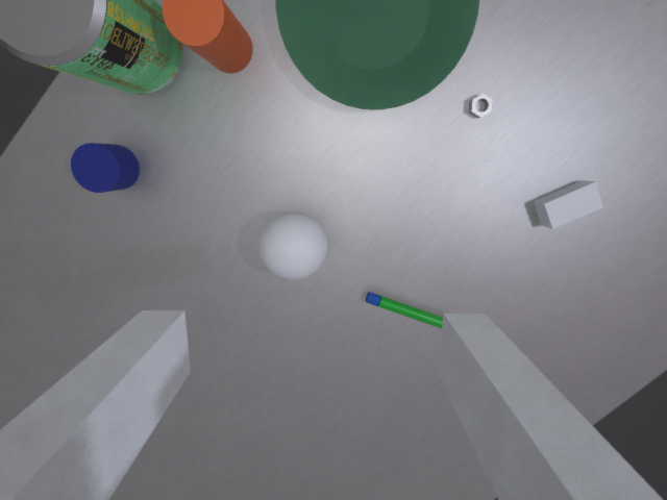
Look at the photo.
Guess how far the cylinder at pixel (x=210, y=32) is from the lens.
I'd estimate 232 millimeters.
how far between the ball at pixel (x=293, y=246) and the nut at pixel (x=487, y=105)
My estimate is 196 millimeters.
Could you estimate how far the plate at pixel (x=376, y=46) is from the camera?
It's roughly 299 millimeters from the lens.
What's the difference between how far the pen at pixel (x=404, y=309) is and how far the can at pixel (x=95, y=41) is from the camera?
Around 138 millimeters deeper.
